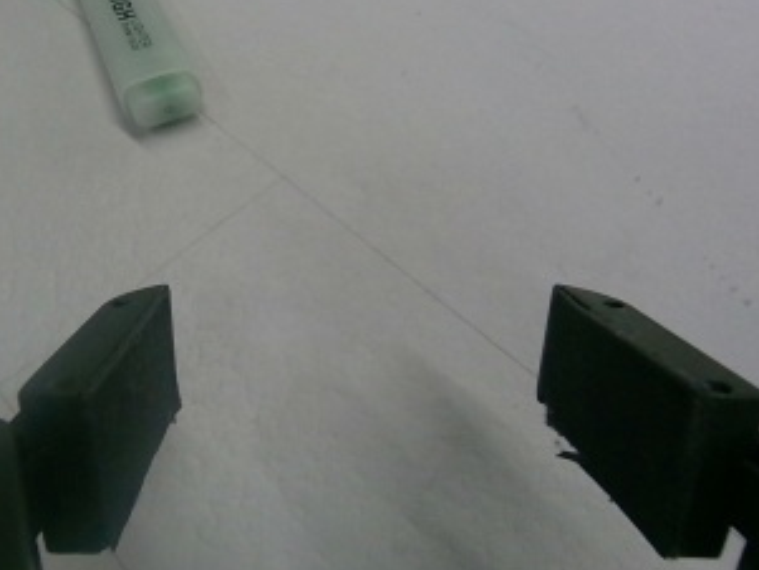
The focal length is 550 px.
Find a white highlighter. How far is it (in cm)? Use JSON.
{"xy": [144, 59], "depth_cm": 16.6}
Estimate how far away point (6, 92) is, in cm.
18.0
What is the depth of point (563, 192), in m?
0.162
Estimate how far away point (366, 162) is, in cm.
16.6
